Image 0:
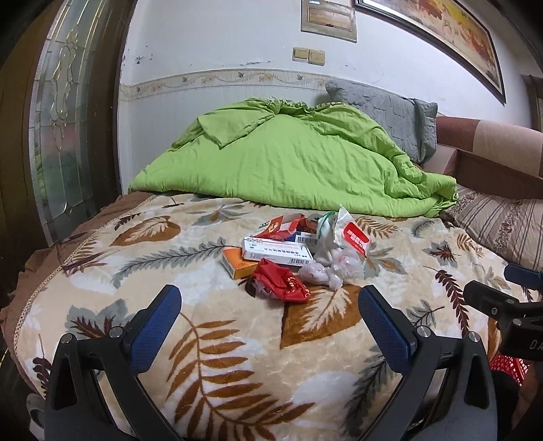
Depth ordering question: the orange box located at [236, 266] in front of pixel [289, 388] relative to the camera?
No
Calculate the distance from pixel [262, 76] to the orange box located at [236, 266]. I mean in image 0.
About 989 millimetres
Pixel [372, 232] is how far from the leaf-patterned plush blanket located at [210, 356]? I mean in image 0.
About 485 millimetres
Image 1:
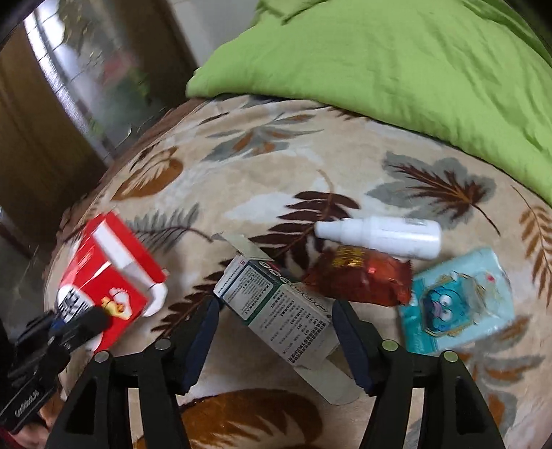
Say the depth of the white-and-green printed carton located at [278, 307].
About 116 millimetres
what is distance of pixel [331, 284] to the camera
About 135 millimetres
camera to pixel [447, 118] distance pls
About 206 millimetres
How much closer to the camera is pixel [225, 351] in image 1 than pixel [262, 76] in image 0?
718 millimetres
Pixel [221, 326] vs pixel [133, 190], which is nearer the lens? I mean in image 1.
Pixel [221, 326]
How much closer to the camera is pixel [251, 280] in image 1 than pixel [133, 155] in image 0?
848 millimetres
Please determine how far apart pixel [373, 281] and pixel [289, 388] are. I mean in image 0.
About 240 millimetres
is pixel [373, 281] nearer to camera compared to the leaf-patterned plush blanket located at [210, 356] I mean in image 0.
No
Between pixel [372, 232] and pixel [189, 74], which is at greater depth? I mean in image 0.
Pixel [189, 74]
